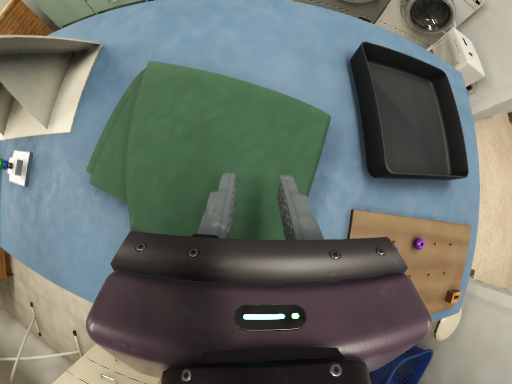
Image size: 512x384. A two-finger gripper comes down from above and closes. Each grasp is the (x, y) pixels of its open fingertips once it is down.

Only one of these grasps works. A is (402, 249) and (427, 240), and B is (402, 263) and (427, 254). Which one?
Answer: A

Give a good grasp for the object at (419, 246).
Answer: [[412, 255], [418, 231]]

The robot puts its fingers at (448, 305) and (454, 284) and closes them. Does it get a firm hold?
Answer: Yes

